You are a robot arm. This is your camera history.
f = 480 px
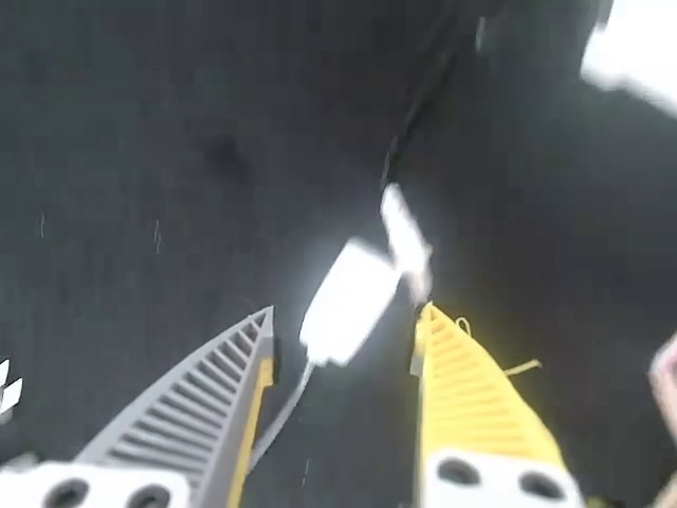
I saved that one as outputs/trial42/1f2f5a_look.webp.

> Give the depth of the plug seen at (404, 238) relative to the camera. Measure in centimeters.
about 23.8 centimeters
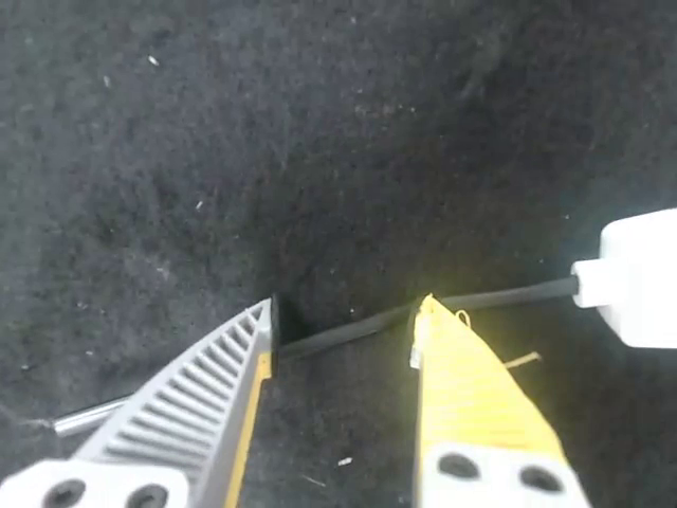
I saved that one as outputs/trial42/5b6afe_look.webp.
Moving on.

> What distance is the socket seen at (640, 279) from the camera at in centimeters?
about 11.3 centimeters
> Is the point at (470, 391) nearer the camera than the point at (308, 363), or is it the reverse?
the point at (470, 391)
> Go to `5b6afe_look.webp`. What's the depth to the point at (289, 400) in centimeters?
about 14.8 centimeters
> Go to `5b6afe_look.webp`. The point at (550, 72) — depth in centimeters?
about 13.2 centimeters
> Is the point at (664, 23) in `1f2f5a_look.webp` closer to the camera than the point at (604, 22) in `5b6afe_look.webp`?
no
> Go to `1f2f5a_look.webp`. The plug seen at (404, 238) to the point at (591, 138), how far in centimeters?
about 9.7 centimeters
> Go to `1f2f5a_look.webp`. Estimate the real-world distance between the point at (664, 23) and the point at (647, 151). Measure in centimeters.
about 5.8 centimeters
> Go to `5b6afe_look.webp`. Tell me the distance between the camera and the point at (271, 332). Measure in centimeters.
about 11.8 centimeters
